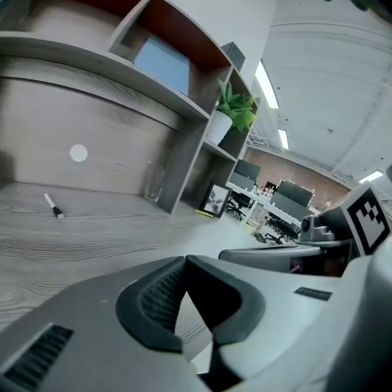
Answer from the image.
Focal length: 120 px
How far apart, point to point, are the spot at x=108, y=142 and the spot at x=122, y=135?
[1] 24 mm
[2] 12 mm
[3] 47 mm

3

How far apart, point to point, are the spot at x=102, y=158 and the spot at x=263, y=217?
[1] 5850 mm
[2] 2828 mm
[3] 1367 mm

2

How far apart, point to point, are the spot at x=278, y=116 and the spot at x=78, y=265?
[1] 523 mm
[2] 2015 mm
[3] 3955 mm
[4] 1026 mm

3

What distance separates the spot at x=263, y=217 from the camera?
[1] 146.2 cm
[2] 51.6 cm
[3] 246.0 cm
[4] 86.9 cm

3

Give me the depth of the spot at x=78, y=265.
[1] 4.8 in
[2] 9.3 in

1

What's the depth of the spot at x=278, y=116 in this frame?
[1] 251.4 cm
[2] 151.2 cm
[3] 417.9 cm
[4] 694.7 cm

1

